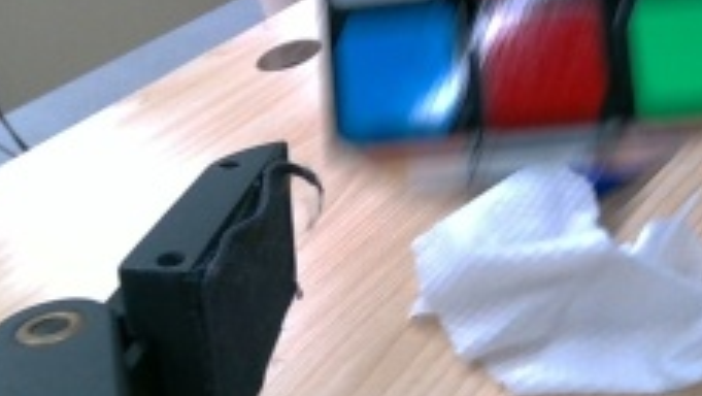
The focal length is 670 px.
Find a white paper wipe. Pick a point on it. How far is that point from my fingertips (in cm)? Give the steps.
Where the fingertips would meet: pixel (495, 191), depth ≈ 11.2 cm
White paper wipe: pixel (579, 310), depth ≈ 22.7 cm
Forward = object depth − fingertip depth = 22.7 − 11.2 = 11.5 cm
Right of the fingertips ≈ 3.9 cm
Down from the fingertips ≈ 4.3 cm
Straight-line distance = √(forward² + right² + down²) = √(11.5² + 3.9² + 4.3²) = 12.9 cm
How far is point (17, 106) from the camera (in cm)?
144.4
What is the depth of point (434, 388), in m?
0.229
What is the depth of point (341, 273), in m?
0.286
